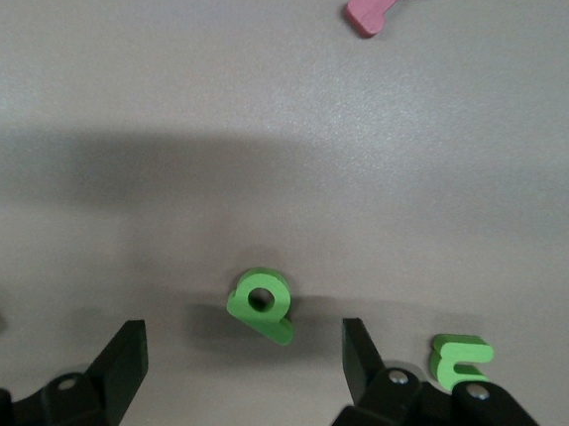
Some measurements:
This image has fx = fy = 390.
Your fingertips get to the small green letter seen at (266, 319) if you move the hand 0.9 cm to the right, 0.5 cm up and 0.1 cm back.
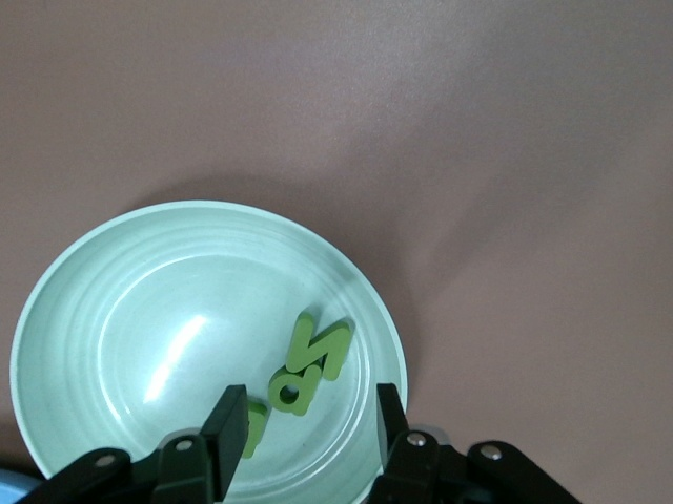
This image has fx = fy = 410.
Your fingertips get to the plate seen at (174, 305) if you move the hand 7.8 cm to the left, 2.5 cm up and 6.0 cm forward.
